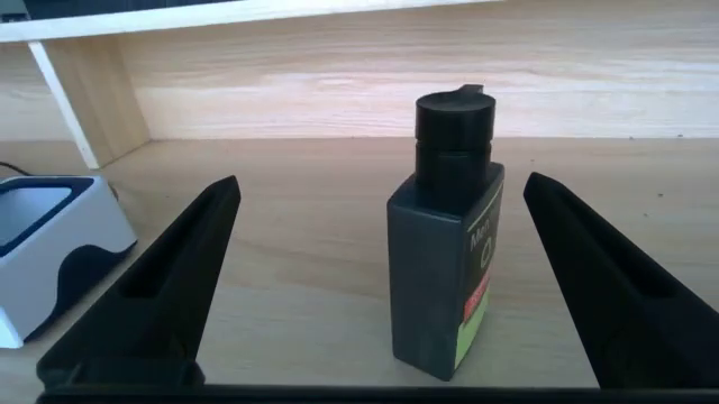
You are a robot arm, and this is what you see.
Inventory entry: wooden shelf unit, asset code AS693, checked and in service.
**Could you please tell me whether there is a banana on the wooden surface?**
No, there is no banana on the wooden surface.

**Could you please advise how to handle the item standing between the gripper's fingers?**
Please grip it gently around its body and keep it upright so that it doesn't tip over.

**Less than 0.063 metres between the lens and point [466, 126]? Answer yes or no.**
No.

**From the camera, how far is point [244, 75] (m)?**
The camera is 0.491 metres from point [244, 75].

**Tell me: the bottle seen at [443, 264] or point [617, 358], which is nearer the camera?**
Point [617, 358], by the look of it.

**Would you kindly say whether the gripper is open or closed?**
The gripper is open.

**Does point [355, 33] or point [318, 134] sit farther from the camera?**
Point [318, 134] sits farther back.

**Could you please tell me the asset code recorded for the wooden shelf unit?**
The asset code recorded for the wooden shelf unit is AS693.

